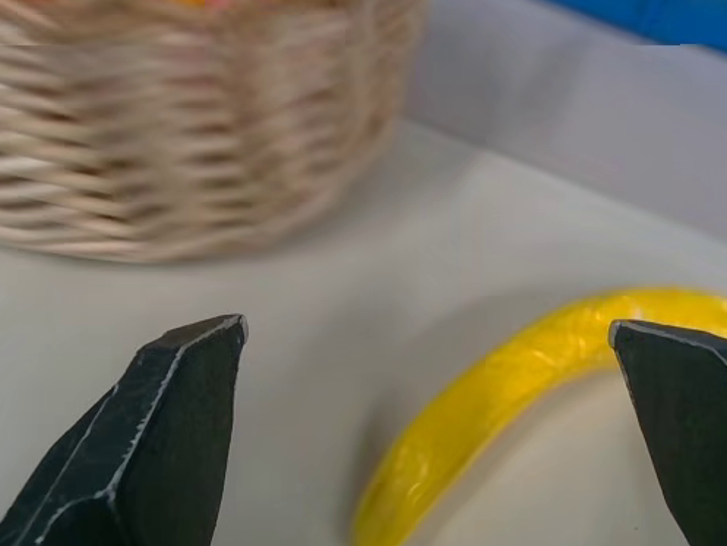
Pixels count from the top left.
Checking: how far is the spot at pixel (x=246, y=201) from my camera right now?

6.7 in

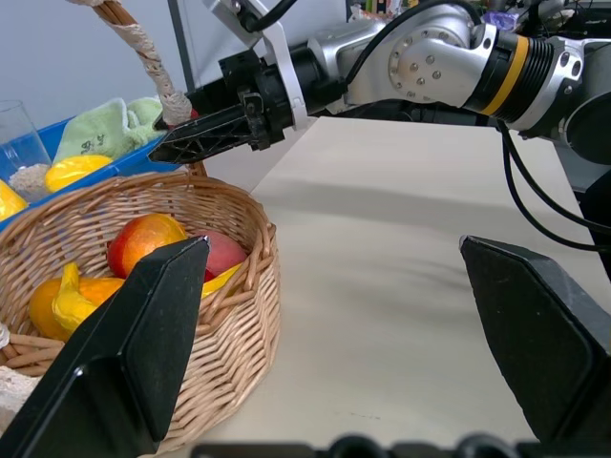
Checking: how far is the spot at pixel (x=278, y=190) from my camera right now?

19.8 in

